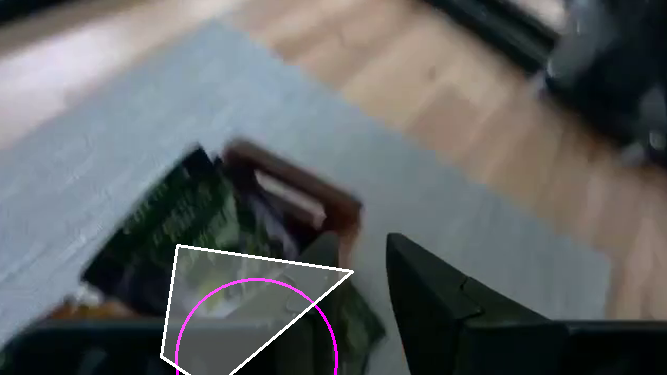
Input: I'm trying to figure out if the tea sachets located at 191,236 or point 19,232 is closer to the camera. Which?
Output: The tea sachets located at 191,236.
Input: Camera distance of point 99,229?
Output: 7.2 inches.
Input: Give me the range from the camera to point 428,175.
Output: 9.8 inches.
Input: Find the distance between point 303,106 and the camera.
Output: 10.1 inches.
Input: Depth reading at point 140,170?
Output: 8.0 inches.
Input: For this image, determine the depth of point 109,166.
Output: 7.9 inches.
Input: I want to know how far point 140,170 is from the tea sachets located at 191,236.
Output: 3.8 inches.
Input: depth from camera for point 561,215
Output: 10.3 inches.
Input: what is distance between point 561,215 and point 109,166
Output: 12.4 inches.
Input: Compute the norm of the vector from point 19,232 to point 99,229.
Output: 1.4 inches.
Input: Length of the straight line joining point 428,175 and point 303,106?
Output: 4.2 inches.
